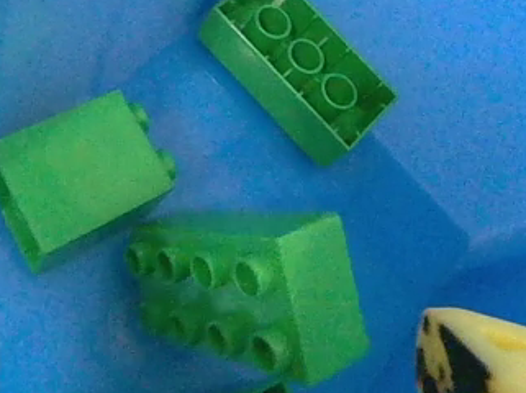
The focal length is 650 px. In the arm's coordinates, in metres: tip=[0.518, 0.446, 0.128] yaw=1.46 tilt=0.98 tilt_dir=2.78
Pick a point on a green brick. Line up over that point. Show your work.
Green brick: at (264, 33)
Spot straight below the gripper: (81, 387)
Error right in the image ~ 0.048 m
Error up in the image ~ 0.107 m
Image right, in the arm's axes = (cos(yaw), sin(yaw)) = (cos(1.46), sin(1.46)) = (0.111, 0.994)
Image up, in the arm's axes = (-sin(yaw), cos(yaw)) = (-0.994, 0.111)
Move = error right * image right + error up * image up = 0.048 * (0.111, 0.994) + 0.107 * (-0.994, 0.111) = (-0.101, 0.060) m
Goal = tip + move = (0.518, 0.446) + (-0.101, 0.060) = (0.417, 0.506) m
Length of the move = sqrt((-0.101)**2 + 0.060**2) = 0.117 m
Lined up already (within 0.02 m)? 0.117 >= 0.02, so no
